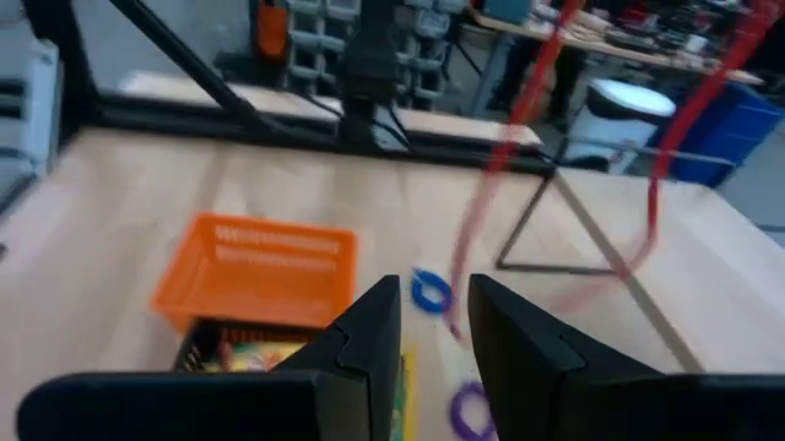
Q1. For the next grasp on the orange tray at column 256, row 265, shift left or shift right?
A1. left

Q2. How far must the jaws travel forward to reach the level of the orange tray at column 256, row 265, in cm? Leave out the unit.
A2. 26.4

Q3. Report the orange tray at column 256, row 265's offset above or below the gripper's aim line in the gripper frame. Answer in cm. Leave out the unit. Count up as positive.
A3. -12.7

